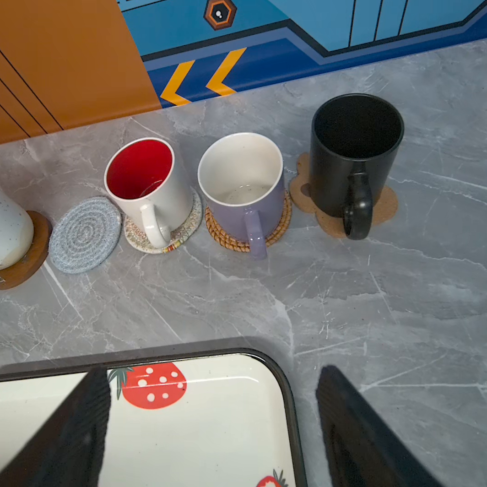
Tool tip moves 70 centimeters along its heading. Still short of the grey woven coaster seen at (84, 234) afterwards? No.
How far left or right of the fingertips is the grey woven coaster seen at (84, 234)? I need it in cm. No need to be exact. left 18
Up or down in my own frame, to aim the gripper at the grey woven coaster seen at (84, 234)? down
